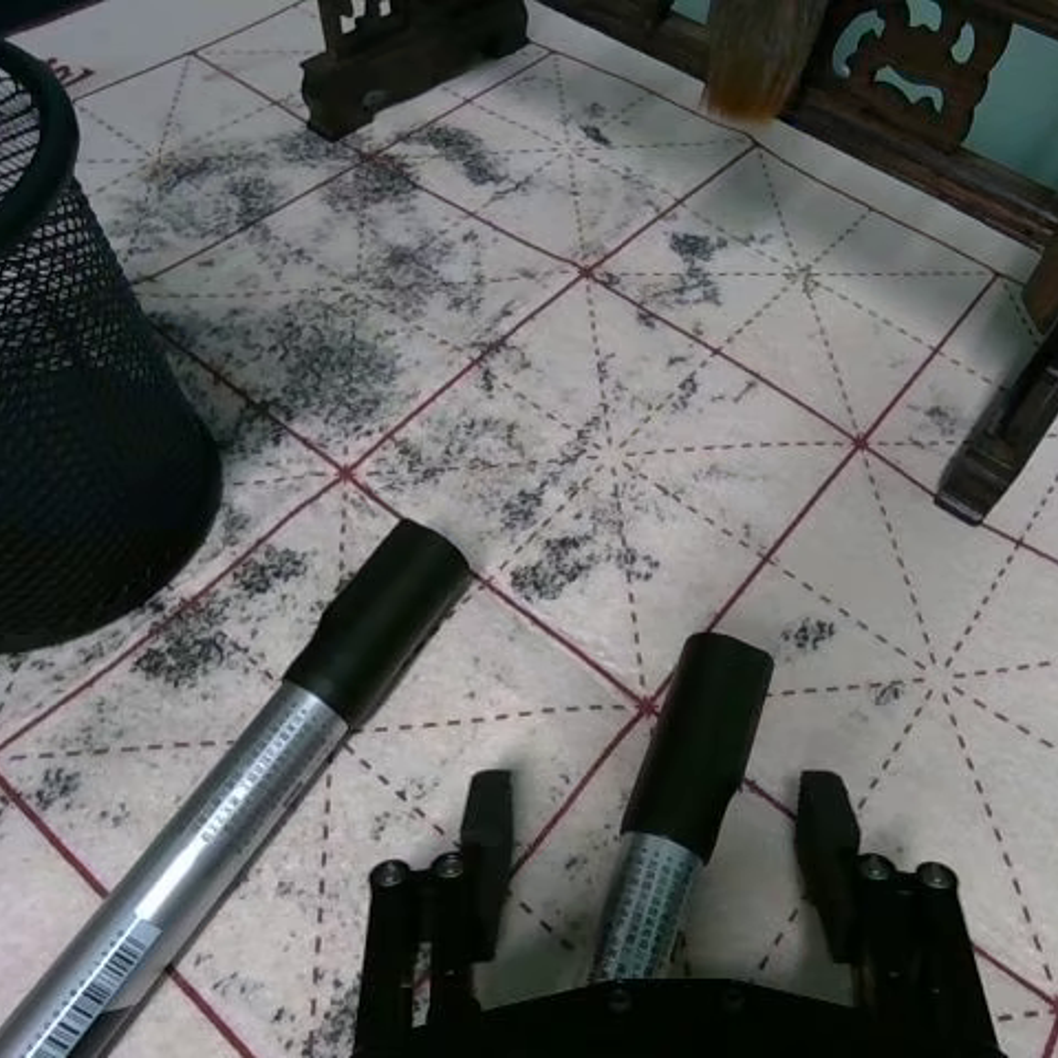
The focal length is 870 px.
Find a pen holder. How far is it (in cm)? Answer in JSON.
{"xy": [29, 355], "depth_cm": 15.0}
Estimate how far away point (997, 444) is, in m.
0.220
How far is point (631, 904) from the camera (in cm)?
15.9
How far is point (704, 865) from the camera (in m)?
0.168
